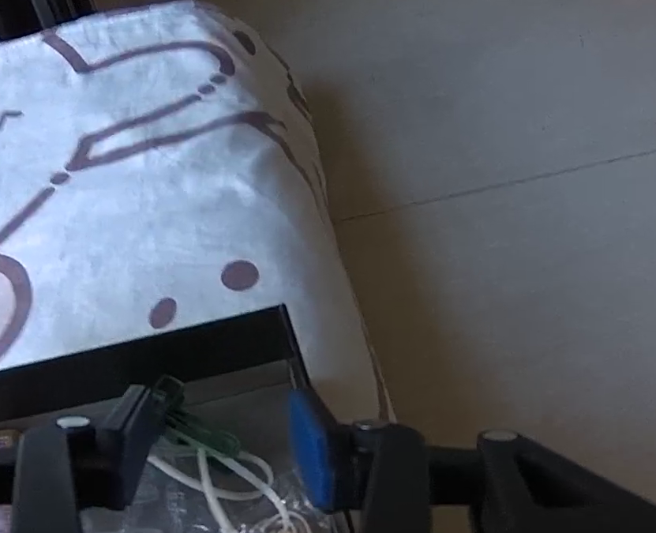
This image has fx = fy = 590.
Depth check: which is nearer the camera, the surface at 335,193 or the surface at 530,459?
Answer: The surface at 530,459.
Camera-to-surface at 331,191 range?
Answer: 565 millimeters.
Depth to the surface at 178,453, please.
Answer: 227 millimeters.
